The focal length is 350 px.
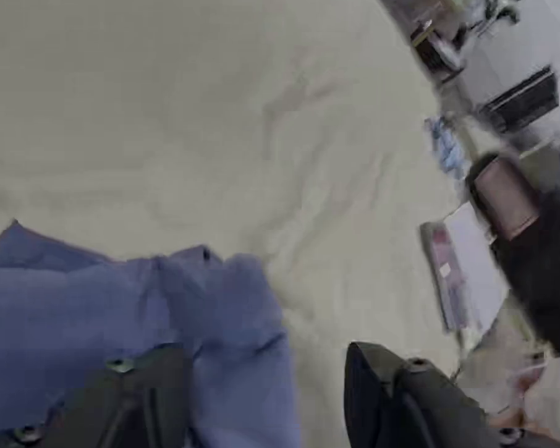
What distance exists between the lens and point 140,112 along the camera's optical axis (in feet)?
0.796

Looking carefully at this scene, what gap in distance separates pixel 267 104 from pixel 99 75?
0.175 meters

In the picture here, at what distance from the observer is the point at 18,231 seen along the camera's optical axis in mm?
157

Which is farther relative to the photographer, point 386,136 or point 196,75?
point 386,136

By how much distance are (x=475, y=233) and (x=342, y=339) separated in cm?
49.0

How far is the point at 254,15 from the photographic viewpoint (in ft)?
1.312

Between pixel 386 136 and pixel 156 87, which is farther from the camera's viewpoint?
pixel 386 136

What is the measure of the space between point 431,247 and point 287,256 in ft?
0.926

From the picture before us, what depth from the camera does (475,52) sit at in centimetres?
401.3

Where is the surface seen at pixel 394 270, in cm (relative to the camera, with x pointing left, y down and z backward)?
(-13.6, 5.7, -40.4)

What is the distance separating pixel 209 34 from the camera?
1.076ft

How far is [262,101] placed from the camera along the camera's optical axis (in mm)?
343

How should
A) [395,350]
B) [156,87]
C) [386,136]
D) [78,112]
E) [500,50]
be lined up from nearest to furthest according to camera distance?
[78,112]
[156,87]
[395,350]
[386,136]
[500,50]

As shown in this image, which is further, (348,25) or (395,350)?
(348,25)

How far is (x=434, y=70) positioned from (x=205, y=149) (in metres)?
4.144

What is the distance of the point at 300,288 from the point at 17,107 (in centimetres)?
25.5

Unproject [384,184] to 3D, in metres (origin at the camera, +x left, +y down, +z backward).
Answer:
(-0.141, -0.051, -0.457)

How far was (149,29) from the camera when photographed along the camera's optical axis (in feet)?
0.903

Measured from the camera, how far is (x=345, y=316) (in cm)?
32.0

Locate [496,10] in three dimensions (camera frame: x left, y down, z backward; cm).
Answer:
(-238.6, -222.9, -286.3)

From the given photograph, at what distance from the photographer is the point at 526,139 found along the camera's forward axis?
5045 mm

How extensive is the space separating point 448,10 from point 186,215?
2.370 metres

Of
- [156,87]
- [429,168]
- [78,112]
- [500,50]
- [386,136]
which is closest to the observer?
[78,112]
